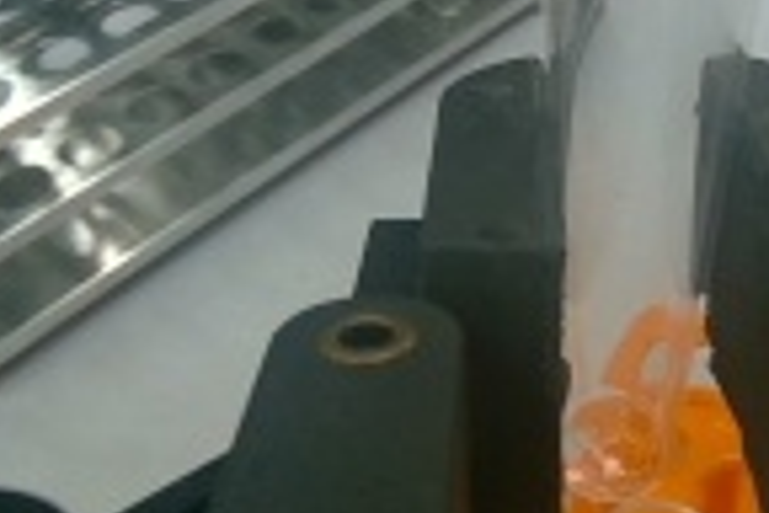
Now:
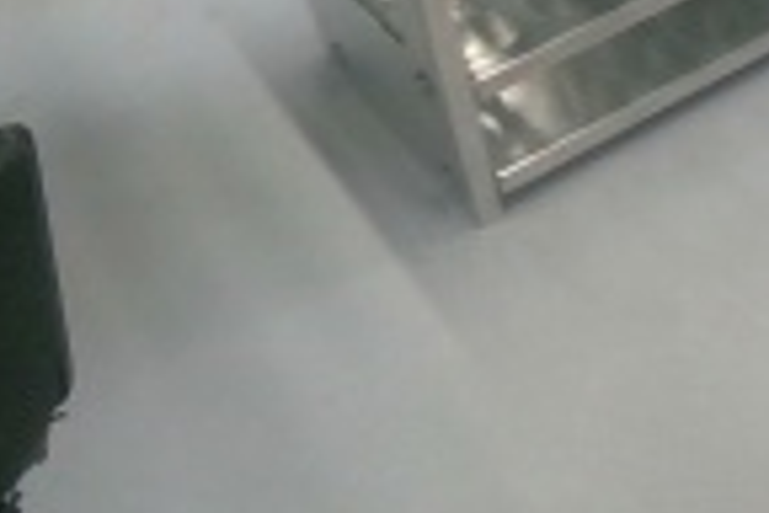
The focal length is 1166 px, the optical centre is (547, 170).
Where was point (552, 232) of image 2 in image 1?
[33, 401]
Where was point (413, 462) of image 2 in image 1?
out of view
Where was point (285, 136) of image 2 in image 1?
out of view
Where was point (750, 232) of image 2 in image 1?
[208, 372]
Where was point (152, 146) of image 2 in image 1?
out of view
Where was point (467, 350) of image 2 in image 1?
out of view
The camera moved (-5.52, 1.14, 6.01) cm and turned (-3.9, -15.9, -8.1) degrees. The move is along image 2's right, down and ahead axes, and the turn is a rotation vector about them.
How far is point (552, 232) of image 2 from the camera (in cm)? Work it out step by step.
Same point in image 1: (33, 401)
Lens distortion: small
Corrected for the turn = (33, 401) rotated by (3.9, 15.9, 8.1) degrees = (368, 258)
Parallax in x = 368 - 552 = -184 px
Pixels from centre = 368 - 547 = -179 px
Depth = (focal length × move right - pixels from centre × move ahead) / parallax = (1166 × (-5.52) - (-179) × 6.01) / (-184) = (-6436.32 - (-1075.79)) / (-184) = -5360.53 / (-184) = 29.1 cm
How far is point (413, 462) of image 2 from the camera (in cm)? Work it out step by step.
Same point in image 1: out of view, so can't triangulate
Estimated depth ≈ 24.1 cm
